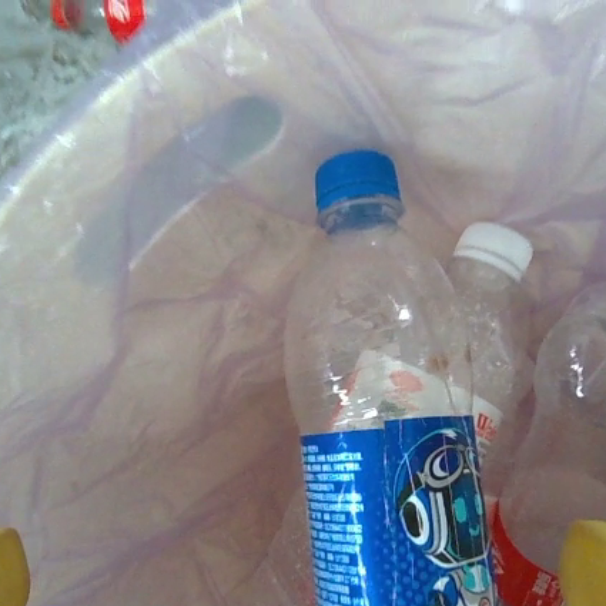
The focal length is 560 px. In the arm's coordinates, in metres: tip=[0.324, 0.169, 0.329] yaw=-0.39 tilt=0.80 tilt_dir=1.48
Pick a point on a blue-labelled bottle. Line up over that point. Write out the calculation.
Blue-labelled bottle: at (394, 472)
Going straight down, the gripper lands at: (366, 541)
Offset right in the picture: about 0.010 m
Offset up in the picture: about 0.018 m
Picture right, in the arm's axes = (cos(yaw), sin(yaw)) = (cos(-0.39), sin(-0.39)) = (0.925, -0.380)
Picture up, in the arm's axes = (-sin(yaw), cos(yaw)) = (0.380, 0.925)
Move = offset right * picture right + offset up * picture up = 0.010 * (0.925, -0.380) + 0.018 * (0.380, 0.925) = (0.016, 0.013) m
Goal = tip + move = (0.324, 0.169) + (0.016, 0.013) = (0.340, 0.182) m
Distance to move = sqrt(0.016^2 + 0.013^2) = 0.021 m
Lined up already (within 0.02 m)? 0.021 >= 0.02, so no
